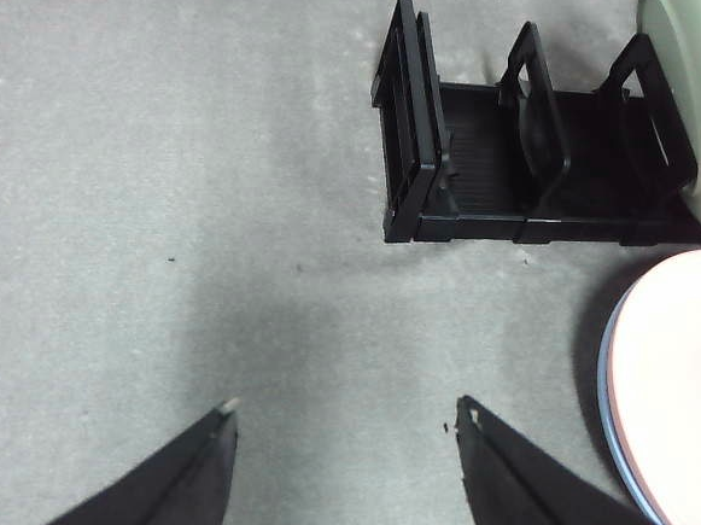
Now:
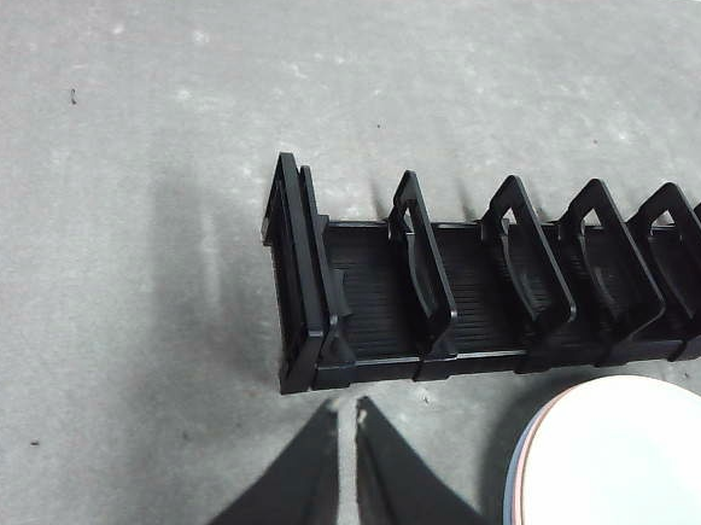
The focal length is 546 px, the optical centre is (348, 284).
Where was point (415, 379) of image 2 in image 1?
[516, 241]
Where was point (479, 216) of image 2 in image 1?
[596, 86]
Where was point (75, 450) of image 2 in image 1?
[205, 269]
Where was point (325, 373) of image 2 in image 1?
[428, 224]
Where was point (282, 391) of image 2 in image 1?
[386, 239]
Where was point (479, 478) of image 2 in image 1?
[574, 336]
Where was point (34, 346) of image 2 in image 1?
[169, 180]
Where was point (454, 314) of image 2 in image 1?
[567, 163]
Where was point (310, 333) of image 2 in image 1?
[422, 167]
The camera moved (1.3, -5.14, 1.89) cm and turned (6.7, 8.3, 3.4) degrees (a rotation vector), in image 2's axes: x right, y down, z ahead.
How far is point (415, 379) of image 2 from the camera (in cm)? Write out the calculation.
In image 1: (516, 241)
Lens distortion: small
Corrected for the turn = (516, 241) rotated by (-6.7, -8.3, -3.4) degrees = (431, 298)
Parallax in y = 298 - 379 = -81 px
Pixels from centre = 298 - 284 = 14 px
Depth = (focal length * move down - pixels from centre * move ahead) / parallax = (546 * (-5.14) - 14 * 1.89) / (-81) = (-2806.44 - 26.46) / (-81) = -2832.9 / (-81) = 35.0 cm
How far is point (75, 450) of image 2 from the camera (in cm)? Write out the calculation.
In image 1: (205, 269)
Lens distortion: small
Corrected for the turn = (205, 269) rotated by (-6.7, -8.3, -3.4) degrees = (117, 345)
Parallax in y = 345 - 450 = -105 px
Pixels from centre = 345 - 284 = 61 px
Depth = (focal length * move down - pixels from centre * move ahead) / parallax = (546 * (-5.14) - 61 * 1.89) / (-105) = (-2806.44 - 115.29) / (-105) = -2921.73 / (-105) = 27.8 cm
